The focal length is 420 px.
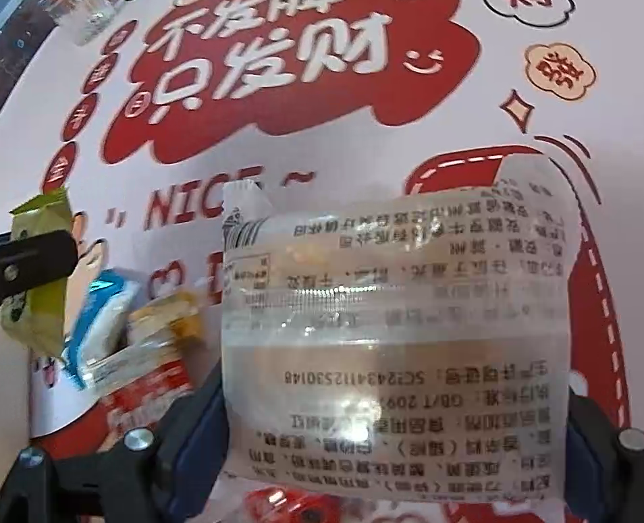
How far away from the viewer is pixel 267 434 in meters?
0.086

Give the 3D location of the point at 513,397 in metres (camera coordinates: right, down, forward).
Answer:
(0.037, 0.027, 0.072)

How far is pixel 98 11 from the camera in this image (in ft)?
1.416

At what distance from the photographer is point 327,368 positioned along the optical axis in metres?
0.085

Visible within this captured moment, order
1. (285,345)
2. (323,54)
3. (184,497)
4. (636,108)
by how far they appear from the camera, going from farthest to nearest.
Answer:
(323,54) → (636,108) → (285,345) → (184,497)

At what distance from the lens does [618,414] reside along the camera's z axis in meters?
0.138

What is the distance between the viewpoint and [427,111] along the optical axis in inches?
8.88

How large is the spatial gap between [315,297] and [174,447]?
45 mm

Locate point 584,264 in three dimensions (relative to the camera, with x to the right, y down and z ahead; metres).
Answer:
(0.123, 0.003, 0.167)

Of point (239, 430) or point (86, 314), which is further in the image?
point (86, 314)

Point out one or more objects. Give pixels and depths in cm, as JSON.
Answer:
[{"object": "blue packet", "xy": [104, 320], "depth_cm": 21.4}, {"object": "red wrapper", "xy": [296, 512], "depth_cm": 14.2}, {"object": "red packet", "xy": [141, 394], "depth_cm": 18.6}]

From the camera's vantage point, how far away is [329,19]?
28.8cm

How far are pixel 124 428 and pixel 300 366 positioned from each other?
154 millimetres

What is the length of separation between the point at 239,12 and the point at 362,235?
34.5 centimetres

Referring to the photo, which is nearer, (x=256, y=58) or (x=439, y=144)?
(x=439, y=144)

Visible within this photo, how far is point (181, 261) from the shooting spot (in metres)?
0.239

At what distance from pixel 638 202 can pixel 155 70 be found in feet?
1.297

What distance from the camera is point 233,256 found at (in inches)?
4.05
